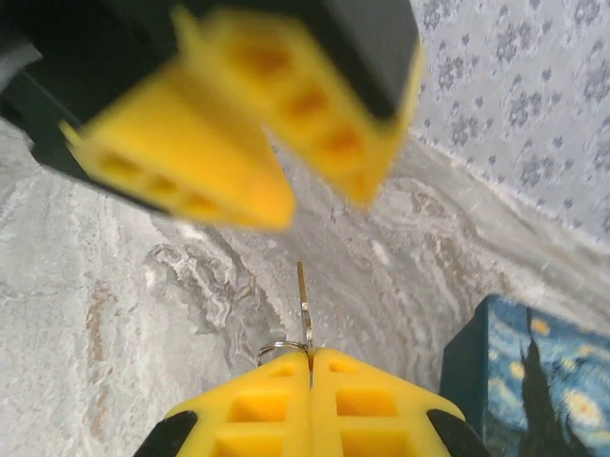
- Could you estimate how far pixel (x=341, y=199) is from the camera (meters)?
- 0.44 m
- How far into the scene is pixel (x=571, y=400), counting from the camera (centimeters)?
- 22 cm
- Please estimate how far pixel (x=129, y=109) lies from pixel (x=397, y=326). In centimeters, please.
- 30 cm
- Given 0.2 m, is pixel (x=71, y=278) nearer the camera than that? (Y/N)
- N
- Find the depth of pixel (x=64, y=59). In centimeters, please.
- 8 cm
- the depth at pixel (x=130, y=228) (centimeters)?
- 35 cm
